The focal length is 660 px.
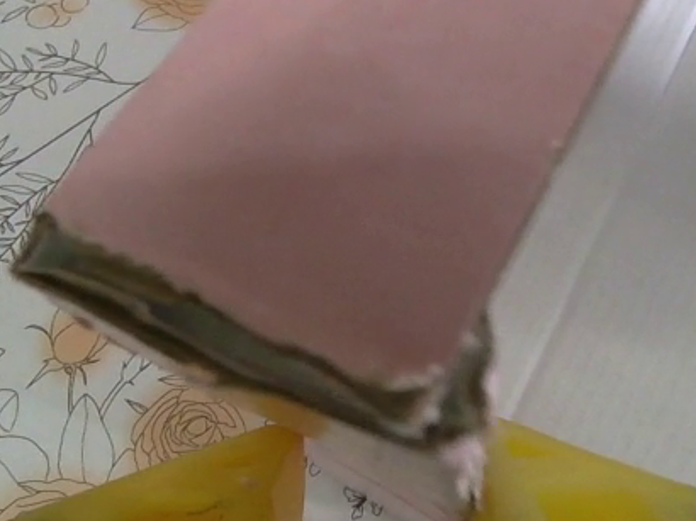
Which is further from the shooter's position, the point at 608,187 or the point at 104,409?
the point at 608,187

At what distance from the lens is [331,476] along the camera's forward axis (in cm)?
15.9

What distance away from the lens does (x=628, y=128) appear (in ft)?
0.625

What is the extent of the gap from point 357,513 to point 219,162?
11.8 centimetres

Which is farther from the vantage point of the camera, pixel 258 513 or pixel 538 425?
pixel 538 425

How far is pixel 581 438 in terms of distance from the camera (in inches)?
6.42

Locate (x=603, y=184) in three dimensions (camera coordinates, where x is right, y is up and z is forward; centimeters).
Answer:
(7.3, 2.2, 18.5)

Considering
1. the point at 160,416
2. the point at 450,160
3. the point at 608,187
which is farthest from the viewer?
the point at 608,187

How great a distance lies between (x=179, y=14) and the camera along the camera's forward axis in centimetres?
19.9

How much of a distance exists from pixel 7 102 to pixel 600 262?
0.173 meters

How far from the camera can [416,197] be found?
0.059 meters

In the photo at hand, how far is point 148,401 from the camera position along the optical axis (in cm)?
16.4

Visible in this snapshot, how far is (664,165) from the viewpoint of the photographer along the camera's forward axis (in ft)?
0.613

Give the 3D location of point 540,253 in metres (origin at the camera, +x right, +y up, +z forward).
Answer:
(0.052, 0.002, 0.178)

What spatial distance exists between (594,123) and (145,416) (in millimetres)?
147

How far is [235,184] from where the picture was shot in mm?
61

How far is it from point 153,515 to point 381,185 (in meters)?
0.045

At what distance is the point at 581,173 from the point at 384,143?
5.53 inches

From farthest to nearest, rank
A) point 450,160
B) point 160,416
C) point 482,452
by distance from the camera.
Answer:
point 160,416 → point 482,452 → point 450,160

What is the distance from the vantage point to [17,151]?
7.24 inches

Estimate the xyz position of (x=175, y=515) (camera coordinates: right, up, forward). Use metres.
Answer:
(-0.019, -0.028, 0.076)

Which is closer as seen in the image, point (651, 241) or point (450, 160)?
point (450, 160)
